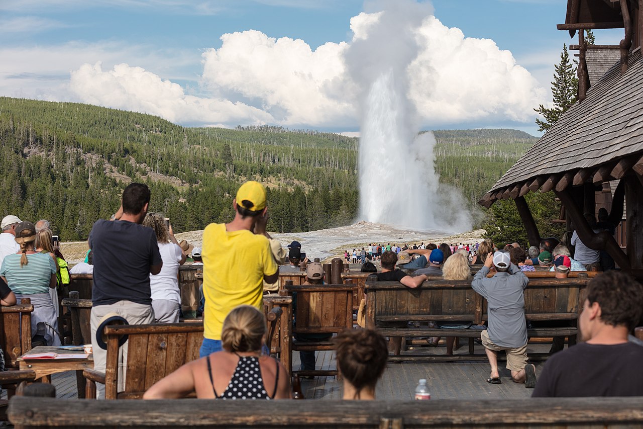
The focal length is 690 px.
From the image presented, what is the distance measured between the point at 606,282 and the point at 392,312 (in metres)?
4.64

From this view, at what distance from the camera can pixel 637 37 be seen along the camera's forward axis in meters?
12.7

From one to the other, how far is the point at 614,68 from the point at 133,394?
1292 centimetres

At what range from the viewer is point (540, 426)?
2584mm

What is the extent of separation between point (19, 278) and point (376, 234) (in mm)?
51064

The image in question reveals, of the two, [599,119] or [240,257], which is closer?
[240,257]

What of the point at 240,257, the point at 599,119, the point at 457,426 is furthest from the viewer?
the point at 599,119

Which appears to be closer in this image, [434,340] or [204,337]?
[204,337]

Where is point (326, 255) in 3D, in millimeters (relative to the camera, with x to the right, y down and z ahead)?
(298, 2543, 43031)

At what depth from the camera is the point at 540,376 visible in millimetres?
3252

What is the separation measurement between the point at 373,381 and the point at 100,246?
2.64m

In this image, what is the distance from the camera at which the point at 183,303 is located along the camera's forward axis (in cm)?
885

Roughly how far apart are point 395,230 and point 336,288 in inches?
2125

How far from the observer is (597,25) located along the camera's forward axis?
14.7 metres

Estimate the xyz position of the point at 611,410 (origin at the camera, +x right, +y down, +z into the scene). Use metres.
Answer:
(1.06, 0.71, 2.52)

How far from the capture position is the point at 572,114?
1367cm

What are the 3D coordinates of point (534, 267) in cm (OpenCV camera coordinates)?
(328, 81, 1061)

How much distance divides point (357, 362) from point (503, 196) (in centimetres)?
1047

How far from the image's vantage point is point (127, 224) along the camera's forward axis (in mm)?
4934

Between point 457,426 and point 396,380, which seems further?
point 396,380

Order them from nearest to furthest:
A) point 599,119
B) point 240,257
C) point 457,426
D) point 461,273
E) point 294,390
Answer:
point 457,426
point 240,257
point 294,390
point 461,273
point 599,119

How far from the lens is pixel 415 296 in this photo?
769 cm

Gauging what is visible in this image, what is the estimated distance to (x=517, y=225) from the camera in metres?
41.7
